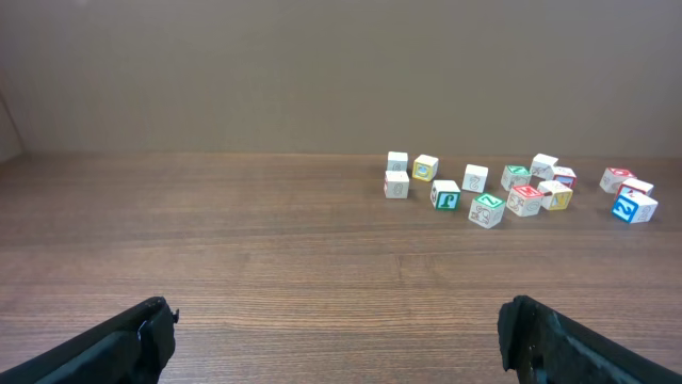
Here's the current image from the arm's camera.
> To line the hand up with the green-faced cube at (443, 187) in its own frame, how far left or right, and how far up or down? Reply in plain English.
It's 136 mm right and 124 mm down.
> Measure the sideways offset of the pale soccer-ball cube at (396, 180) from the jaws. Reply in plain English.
Approximately 76 mm right.
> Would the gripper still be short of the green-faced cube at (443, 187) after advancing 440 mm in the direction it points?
no
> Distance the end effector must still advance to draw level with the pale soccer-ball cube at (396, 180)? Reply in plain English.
It's 365 mm.
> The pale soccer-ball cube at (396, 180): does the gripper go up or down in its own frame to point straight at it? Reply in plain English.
It's down.
